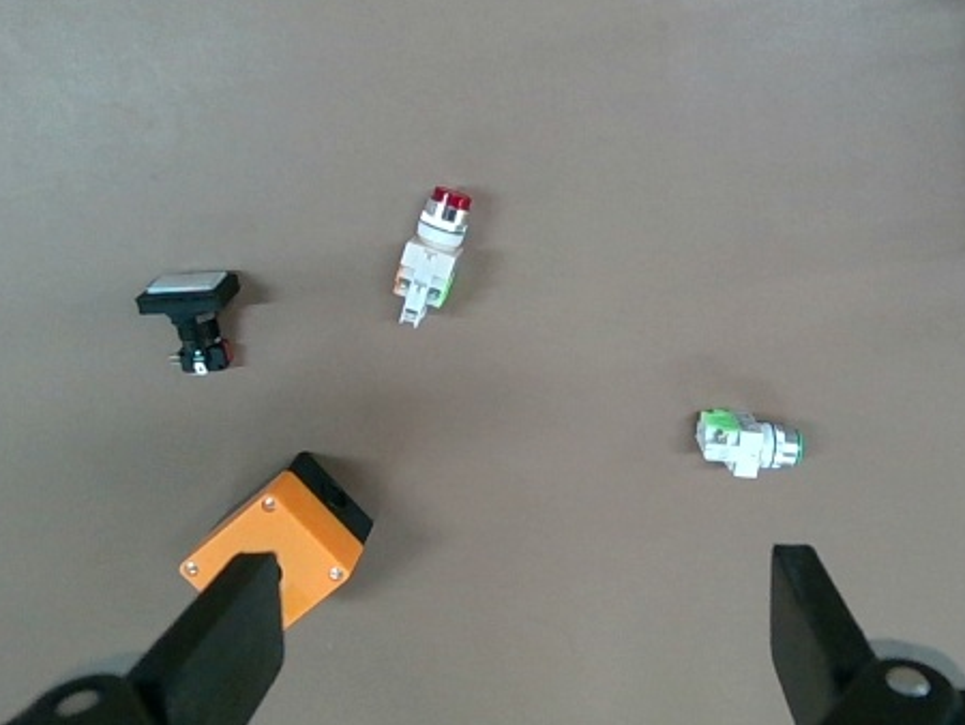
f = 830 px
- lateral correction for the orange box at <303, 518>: left
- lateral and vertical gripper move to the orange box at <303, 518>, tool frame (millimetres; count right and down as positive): [-156, 122]
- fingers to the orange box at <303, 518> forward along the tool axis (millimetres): 316
